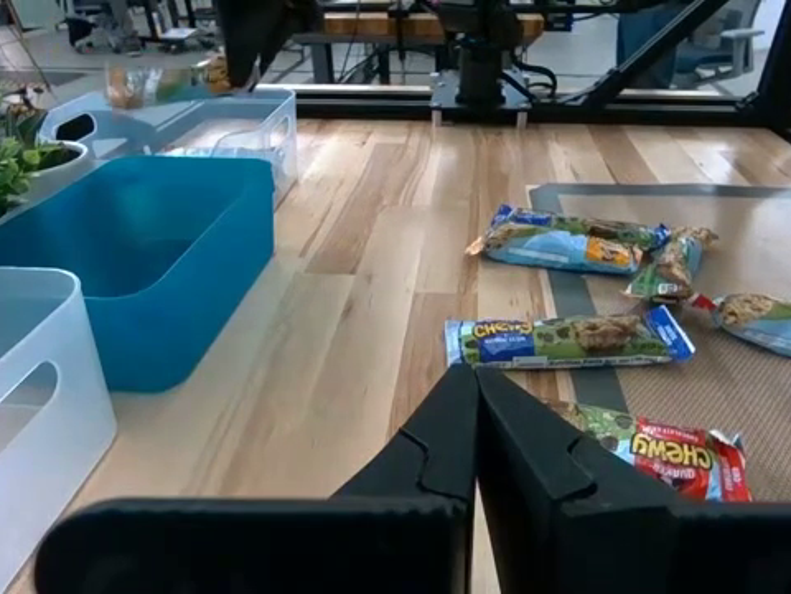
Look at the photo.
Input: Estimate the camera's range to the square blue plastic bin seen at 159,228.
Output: Approximately 42.5 cm.
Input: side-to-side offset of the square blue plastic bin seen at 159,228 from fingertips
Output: Something like 23.1 cm to the left.
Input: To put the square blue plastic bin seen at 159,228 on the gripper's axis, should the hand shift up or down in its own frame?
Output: Move the gripper down.
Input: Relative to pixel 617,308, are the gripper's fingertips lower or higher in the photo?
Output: The gripper's fingertips are lower in the photo.
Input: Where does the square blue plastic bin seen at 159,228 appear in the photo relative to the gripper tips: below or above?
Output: In the photo, the square blue plastic bin seen at 159,228 is above the gripper tips.
